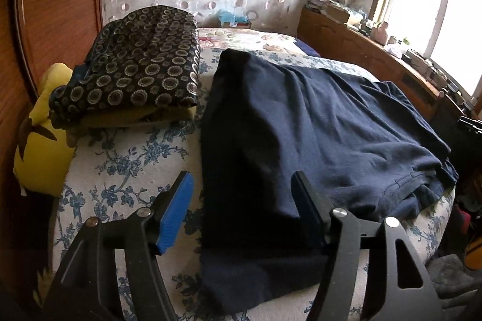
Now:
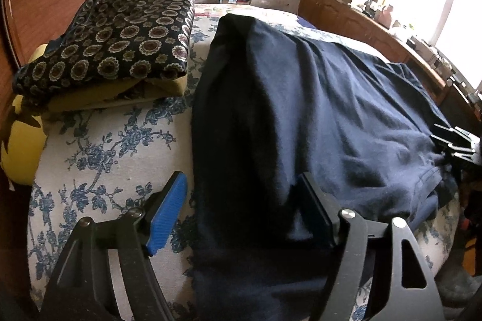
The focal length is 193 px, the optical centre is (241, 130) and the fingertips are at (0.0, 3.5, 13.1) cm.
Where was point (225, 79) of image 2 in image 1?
[226, 108]
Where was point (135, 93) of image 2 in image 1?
[155, 116]
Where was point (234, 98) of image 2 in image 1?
[233, 123]
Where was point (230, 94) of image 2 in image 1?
[230, 119]
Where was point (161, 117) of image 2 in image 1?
[176, 136]
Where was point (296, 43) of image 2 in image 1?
[285, 73]
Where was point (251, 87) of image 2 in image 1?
[245, 113]
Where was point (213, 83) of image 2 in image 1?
[216, 110]
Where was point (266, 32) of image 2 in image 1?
[259, 66]
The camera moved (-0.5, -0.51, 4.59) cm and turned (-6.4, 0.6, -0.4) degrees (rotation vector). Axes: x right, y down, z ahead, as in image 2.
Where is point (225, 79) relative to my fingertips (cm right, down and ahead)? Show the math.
Same point in image 1: (226, 108)
Lens distortion: small
Without the rotation = (226, 108) rotated by (6.4, -0.6, 0.4) degrees = (224, 86)
Disparity in y = 86 - 79 = 7 px, too small to triangulate
Estimated depth ≈ 16.6 cm
Right of the camera = (x - centre x) * depth / focal length = (225 - 241) * 16.6 / 193 = -1.4 cm
Down from the camera = (y - centre y) * depth / focal length = (79 - 130) * 16.6 / 193 = -4.4 cm
Offset = (right, down, depth) - fingertips = (-1.4, -4.4, 16.6) - (0.0, 3.5, 13.1) = (-1.4, -7.9, 3.5) cm
Would closing now pinch that exact spot? no
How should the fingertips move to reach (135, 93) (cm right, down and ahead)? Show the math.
Same point in image 1: (155, 116)
Lens distortion: too large to triangulate
Estimated depth ≈ 14.1 cm
Right of the camera ≈ -8.7 cm
Down from the camera ≈ -3.1 cm
Offset = (right, down, depth) - fingertips = (-8.7, -3.1, 14.1) - (0.0, 3.5, 13.1) = (-8.7, -6.6, 1.0) cm
Would closing now pinch that exact spot? no
